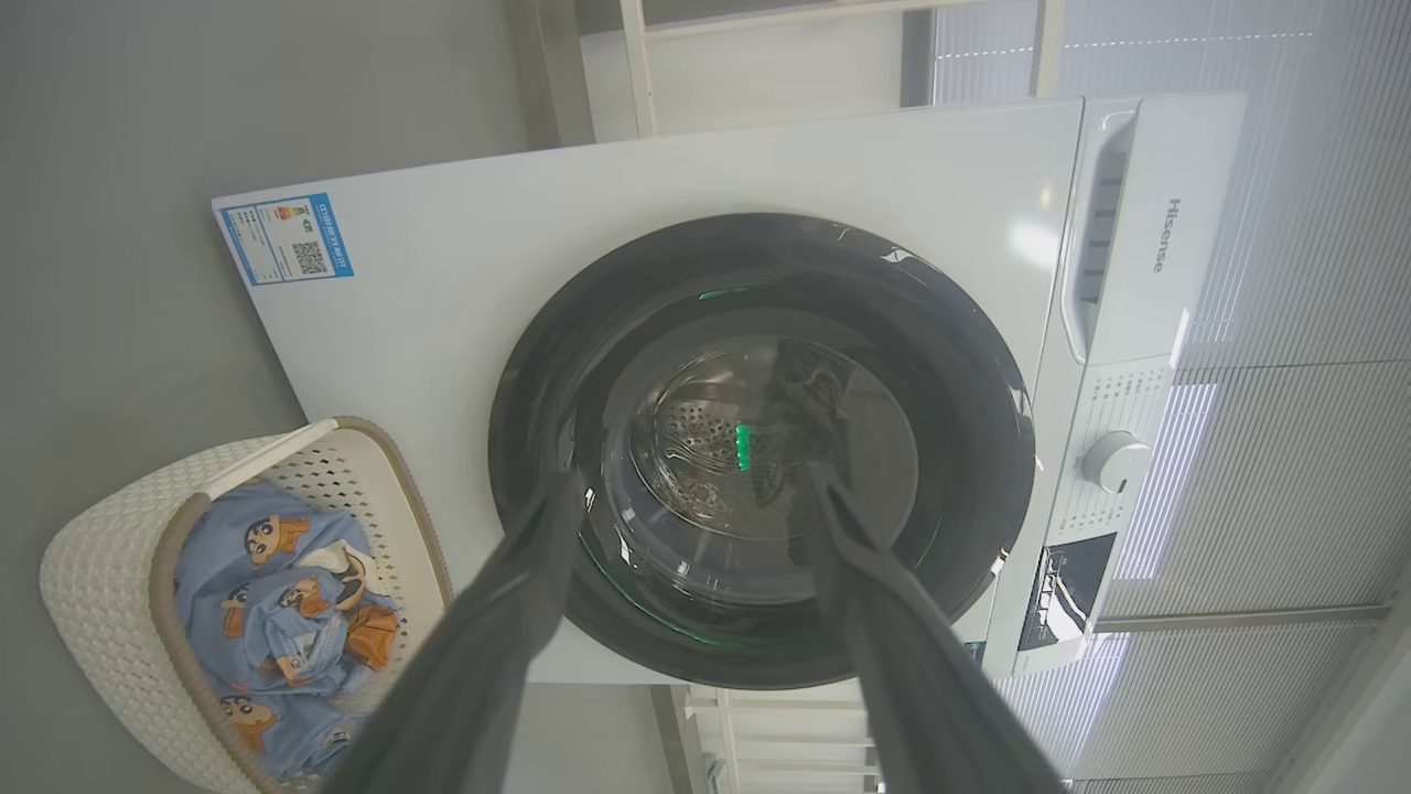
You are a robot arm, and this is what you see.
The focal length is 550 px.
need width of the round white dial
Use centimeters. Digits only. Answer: 5.3
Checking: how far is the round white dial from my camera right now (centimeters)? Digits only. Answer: 44.8
